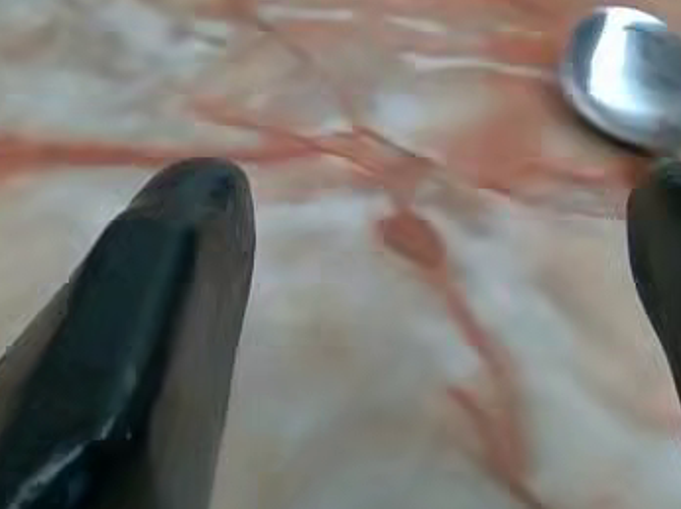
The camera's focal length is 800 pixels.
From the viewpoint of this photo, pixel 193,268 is 69 millimetres away.
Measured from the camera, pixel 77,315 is 63 millimetres away.
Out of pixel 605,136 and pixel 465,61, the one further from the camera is pixel 465,61.
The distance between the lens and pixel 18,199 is 190 millimetres.
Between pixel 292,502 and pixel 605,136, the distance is 135 millimetres.
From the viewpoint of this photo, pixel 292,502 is 131 millimetres away.
